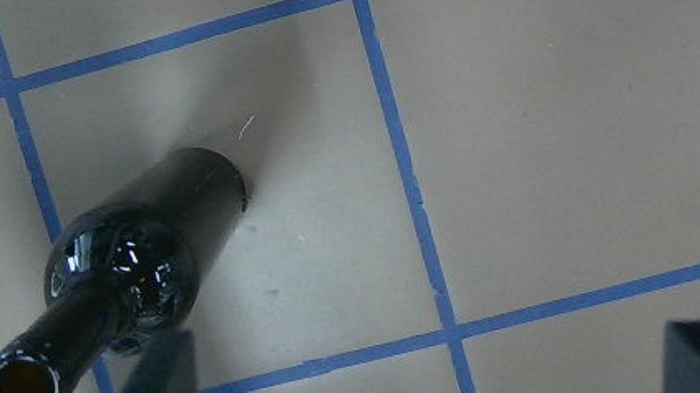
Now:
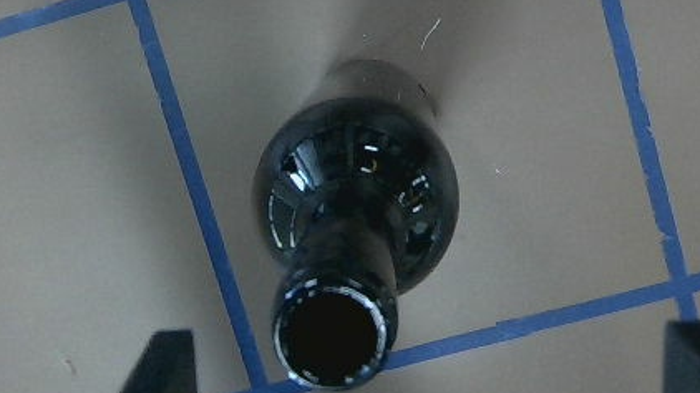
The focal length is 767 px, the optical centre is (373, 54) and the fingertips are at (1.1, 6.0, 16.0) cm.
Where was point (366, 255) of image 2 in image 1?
[75, 329]
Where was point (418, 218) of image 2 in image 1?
[164, 291]
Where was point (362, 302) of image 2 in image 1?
[44, 367]
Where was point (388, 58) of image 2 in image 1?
[212, 147]
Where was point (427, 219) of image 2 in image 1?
[169, 292]
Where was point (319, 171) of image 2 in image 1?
[88, 258]
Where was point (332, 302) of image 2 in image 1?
[22, 366]
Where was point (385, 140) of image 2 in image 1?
[143, 237]
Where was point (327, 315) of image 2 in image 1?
[20, 374]
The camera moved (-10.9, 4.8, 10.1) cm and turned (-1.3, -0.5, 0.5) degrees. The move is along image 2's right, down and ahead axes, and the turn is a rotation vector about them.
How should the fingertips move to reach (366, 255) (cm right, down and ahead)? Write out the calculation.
Same point in image 1: (75, 329)
Lens distortion: small
With the camera's turn undone = (75, 329) rotated by (1.3, 0.5, -0.5) degrees = (87, 311)
Disparity in x = 87 − 366 = -279 px
Pixels from centre = 87 − 373 = -286 px
Depth = (focal length × move right − pixels from centre × move ahead) / disparity = (767 × (-10.9) − (-286) × 10.1) / (-279) = (-8360.3 − (-2888.6)) / (-279) = -5471.7 / (-279) = 19.6 cm
Right of the camera = (x − centre x) × depth / focal length = (366 − 373) × 19.6 / 767 = -0.2 cm
Down from the camera = (y − centre y) × depth / focal length = (255 − 54) × 19.6 / 767 = 5.1 cm
Offset = (right, down, depth) − fingertips = (-0.2, 5.1, 19.6) − (1.1, 6.0, 16.0) = (-1.3, -0.9, 3.6) cm
Would the fingertips close on that exact spot? no
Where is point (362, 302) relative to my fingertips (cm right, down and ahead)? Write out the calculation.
Same point in image 1: (44, 367)
Lens distortion: small
With the camera's turn undone = (44, 367) rotated by (1.3, 0.5, -0.5) degrees = (57, 349)
Disparity in x = 57 − 362 = -305 px
Pixels from centre = 57 − 373 = -316 px
Depth = (focal length × move right − pixels from centre × move ahead) / disparity = (767 × (-10.9) − (-316) × 10.1) / (-305) = (-8360.3 − (-3191.6)) / (-305) = -5168.7 / (-305) = 16.9 cm
Right of the camera = (x − centre x) × depth / focal length = (362 − 373) × 16.9 / 767 = -0.2 cm
Down from the camera = (y − centre y) × depth / focal length = (302 − 54) × 16.9 / 767 = 5.5 cm
Offset = (right, down, depth) − fingertips = (-0.2, 5.5, 16.9) − (1.1, 6.0, 16.0) = (-1.3, -0.5, 0.9) cm
Would the fingertips close on that exact spot? maybe
